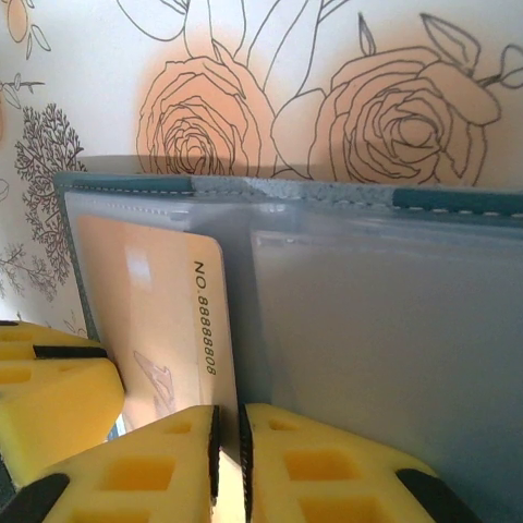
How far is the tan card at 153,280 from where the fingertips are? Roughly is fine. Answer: 4 cm.
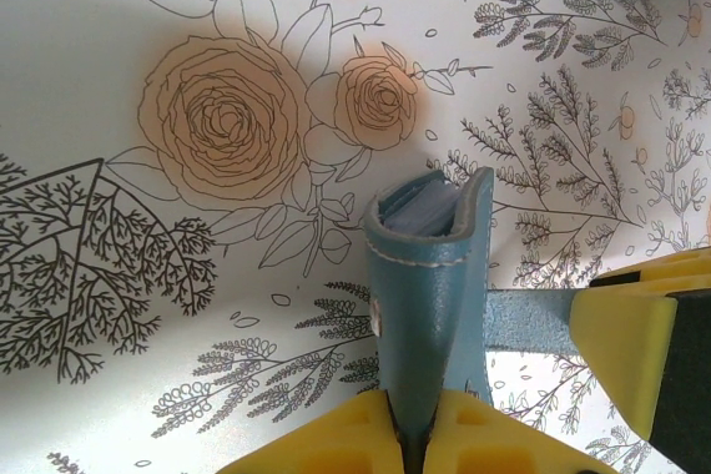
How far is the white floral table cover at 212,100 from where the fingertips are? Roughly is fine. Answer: 8 cm.
